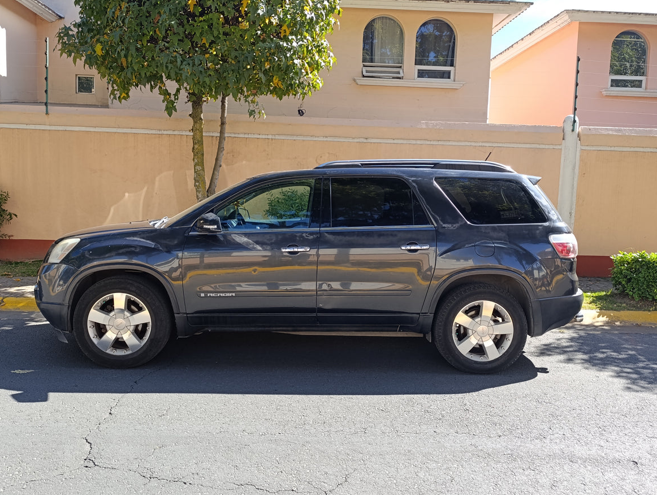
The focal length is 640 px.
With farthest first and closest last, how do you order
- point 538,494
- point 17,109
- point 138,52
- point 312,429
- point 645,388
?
point 17,109, point 138,52, point 645,388, point 312,429, point 538,494

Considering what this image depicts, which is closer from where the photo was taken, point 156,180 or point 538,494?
point 538,494

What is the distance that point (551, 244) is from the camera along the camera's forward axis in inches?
224

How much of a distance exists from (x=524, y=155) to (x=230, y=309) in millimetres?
6481

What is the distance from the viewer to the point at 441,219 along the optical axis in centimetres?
570

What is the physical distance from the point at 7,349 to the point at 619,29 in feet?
46.0

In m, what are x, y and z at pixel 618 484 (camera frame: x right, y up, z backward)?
(1.68, -1.37, -3.78)

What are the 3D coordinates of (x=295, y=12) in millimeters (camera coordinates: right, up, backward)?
(-420, 3042, -8273)

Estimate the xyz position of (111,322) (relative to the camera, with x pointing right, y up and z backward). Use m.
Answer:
(-1.89, -0.65, -5.57)

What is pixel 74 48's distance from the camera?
28.1 feet

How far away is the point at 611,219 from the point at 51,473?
9.19 metres

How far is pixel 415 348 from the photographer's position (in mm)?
6487

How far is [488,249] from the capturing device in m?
5.63

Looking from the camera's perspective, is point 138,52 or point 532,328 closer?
point 532,328

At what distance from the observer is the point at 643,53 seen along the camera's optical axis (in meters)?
14.7

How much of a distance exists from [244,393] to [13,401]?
1719 millimetres

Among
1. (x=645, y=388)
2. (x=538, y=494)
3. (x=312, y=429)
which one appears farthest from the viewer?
(x=645, y=388)

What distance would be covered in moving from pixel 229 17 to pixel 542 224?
4.76 m

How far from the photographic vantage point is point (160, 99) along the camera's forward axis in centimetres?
1237

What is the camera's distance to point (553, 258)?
5682mm

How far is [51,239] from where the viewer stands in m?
10.3

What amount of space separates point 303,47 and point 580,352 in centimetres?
500

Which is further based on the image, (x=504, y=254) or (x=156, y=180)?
(x=156, y=180)
